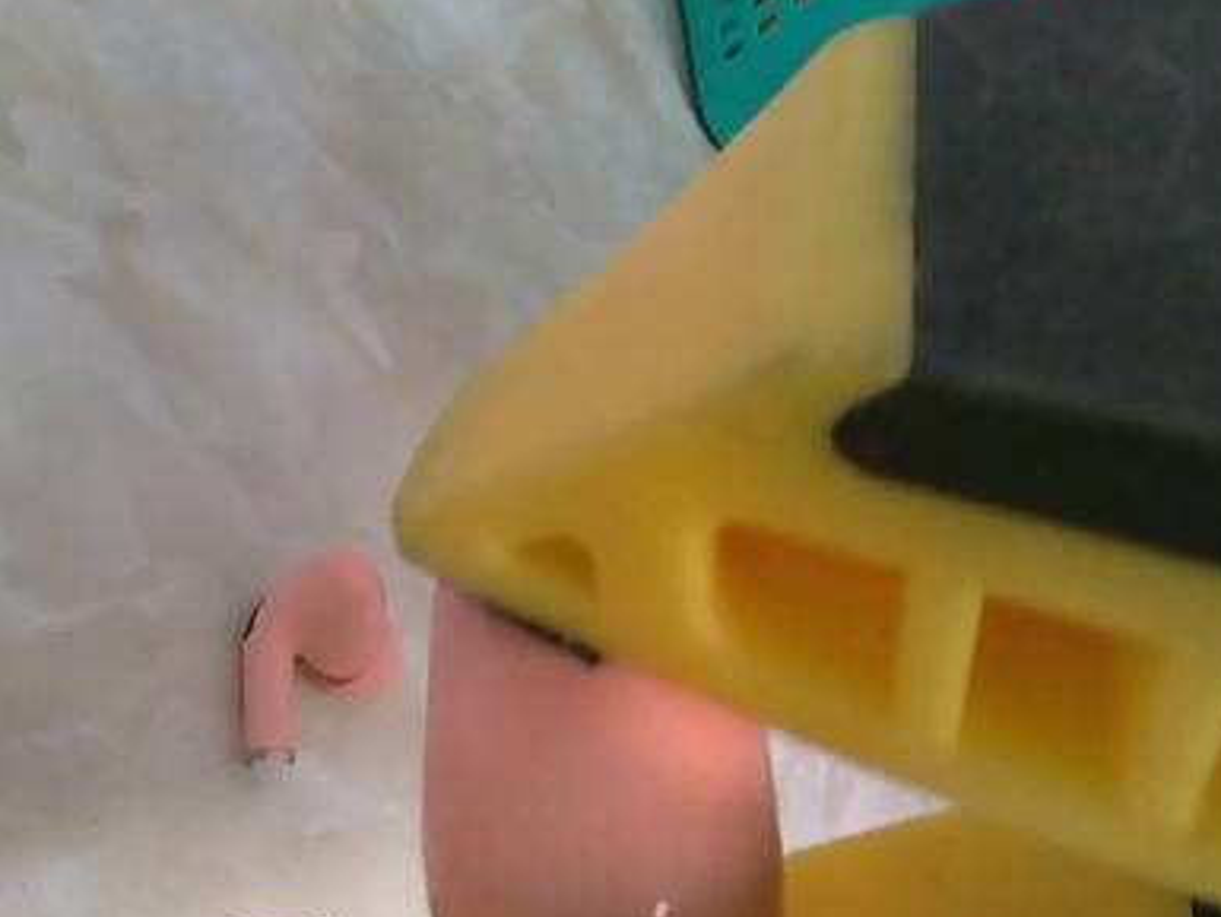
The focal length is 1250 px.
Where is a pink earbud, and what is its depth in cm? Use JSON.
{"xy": [321, 620], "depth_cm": 16.9}
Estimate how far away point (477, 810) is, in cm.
7.1
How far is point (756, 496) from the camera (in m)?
0.054
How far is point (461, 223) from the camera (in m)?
0.252
